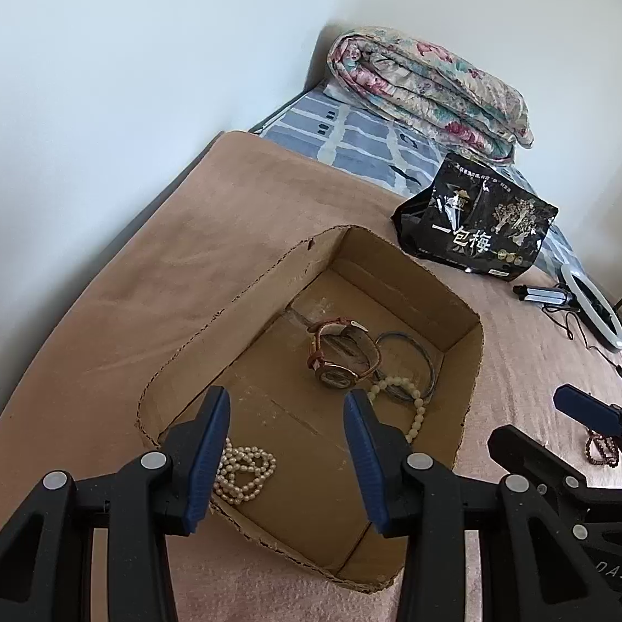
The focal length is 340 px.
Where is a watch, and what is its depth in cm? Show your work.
Pixel: (330, 374)
Opposite edges: (321, 321), (358, 381)
Span in pixels = √((358 - 321)² + (381 - 321)²) = 70 px
Actual span ≈ 5.6 cm
Depth = focal length × actual span / span in pixels = 340 × 5.6 / 70 = 27.2 cm
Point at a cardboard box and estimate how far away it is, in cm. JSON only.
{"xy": [309, 515], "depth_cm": 19.5}
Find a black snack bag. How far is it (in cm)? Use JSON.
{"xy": [474, 220], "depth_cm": 39.0}
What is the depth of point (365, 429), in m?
0.092
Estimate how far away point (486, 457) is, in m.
0.258
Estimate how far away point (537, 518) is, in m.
0.048
